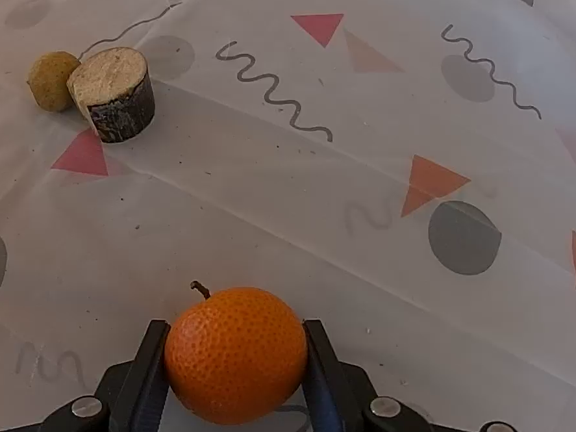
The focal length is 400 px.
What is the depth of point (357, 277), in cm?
13.0
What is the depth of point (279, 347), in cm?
9.6
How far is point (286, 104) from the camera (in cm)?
15.9
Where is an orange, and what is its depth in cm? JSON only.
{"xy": [237, 353], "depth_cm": 9.3}
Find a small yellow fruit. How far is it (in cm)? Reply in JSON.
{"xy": [52, 80], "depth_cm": 14.7}
